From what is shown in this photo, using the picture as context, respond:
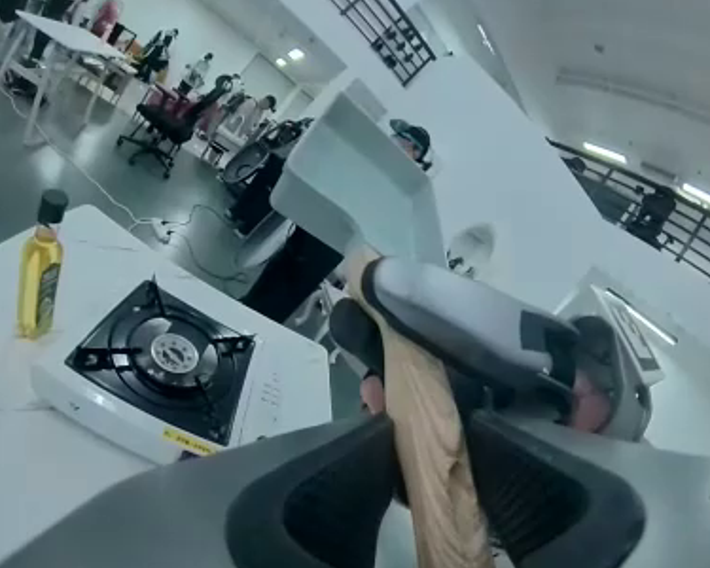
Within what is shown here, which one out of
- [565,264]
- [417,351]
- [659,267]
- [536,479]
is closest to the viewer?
[536,479]

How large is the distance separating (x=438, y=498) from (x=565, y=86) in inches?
266.03

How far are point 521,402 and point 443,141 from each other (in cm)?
333.9

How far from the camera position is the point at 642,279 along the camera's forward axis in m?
2.308

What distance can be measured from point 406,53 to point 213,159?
3298mm

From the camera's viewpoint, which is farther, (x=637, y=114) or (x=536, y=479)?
(x=637, y=114)

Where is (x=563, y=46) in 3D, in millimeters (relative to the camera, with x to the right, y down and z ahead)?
(3361, -4260, 3199)

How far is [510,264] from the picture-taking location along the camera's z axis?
194.3 centimetres

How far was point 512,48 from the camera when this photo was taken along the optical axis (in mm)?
3785

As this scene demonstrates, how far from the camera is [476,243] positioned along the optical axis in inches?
88.71

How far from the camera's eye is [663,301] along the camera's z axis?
2102 mm

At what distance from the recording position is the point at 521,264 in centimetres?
187.9

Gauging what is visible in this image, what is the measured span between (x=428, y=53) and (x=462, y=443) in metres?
5.413

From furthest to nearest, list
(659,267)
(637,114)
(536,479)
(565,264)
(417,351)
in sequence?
(637,114) → (659,267) → (565,264) → (417,351) → (536,479)

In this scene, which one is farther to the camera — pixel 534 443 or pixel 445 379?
pixel 445 379

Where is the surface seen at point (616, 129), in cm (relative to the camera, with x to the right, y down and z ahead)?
(496.5, -314.8, 368.2)

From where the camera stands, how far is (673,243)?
82.08 inches

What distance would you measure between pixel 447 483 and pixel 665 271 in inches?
161.54

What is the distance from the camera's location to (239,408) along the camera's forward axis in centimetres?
39.0

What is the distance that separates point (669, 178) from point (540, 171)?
447.5cm

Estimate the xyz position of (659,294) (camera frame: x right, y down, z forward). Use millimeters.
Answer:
(3497, 150, 2145)

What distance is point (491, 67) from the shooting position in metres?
4.275

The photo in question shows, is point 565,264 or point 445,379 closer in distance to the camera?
point 445,379
